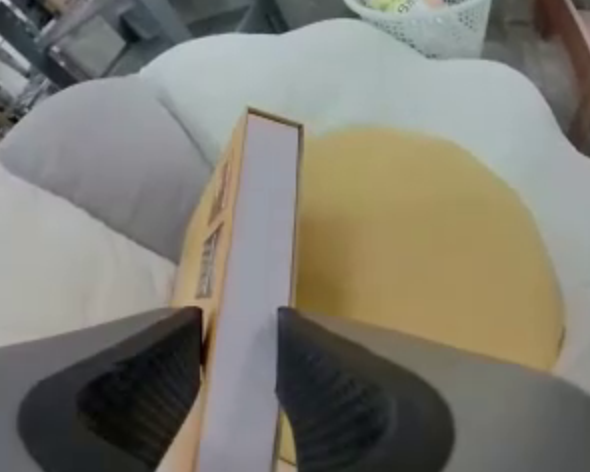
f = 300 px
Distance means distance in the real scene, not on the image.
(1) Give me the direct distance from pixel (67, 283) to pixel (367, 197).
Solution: approx. 0.321m
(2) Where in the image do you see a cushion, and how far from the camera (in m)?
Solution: (15, 243), 0.234m
